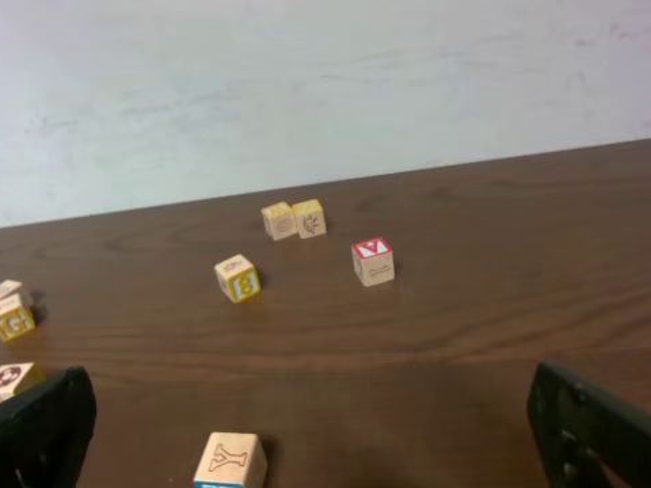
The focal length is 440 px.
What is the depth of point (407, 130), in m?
0.552
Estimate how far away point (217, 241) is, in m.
0.520
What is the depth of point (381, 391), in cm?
29.8
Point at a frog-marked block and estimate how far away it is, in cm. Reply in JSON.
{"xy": [235, 270], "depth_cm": 39.9}
